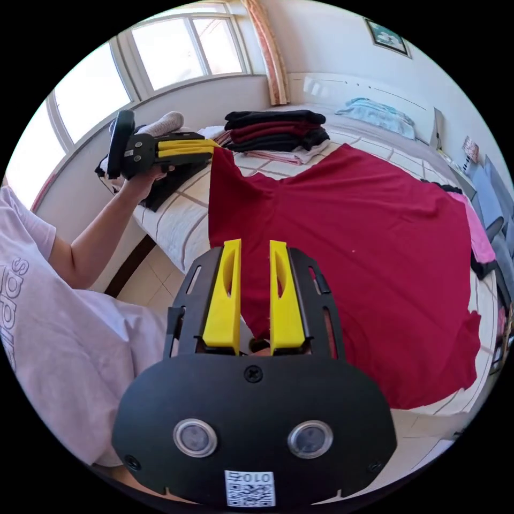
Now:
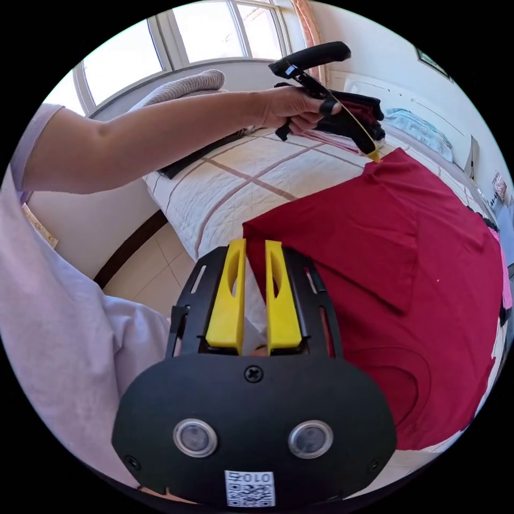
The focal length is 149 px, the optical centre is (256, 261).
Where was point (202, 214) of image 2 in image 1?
[182, 238]
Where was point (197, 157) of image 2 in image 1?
[172, 190]
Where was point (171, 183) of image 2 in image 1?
[156, 216]
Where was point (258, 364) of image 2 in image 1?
on the gripper
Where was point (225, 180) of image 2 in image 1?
[195, 210]
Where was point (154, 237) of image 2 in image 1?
[146, 260]
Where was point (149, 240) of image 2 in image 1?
[142, 263]
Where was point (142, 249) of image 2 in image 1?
[137, 273]
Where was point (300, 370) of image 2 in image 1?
on the gripper
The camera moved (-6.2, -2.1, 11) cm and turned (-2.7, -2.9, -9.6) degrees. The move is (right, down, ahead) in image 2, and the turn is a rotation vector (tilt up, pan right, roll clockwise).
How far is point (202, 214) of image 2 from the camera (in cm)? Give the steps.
Match in image 1: (182, 238)
Lens distortion: too large to triangulate
Depth by eye ≈ 26.3 cm
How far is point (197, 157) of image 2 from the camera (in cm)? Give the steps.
Match in image 1: (172, 190)
Lens distortion: too large to triangulate
Depth by eye ≈ 36.3 cm
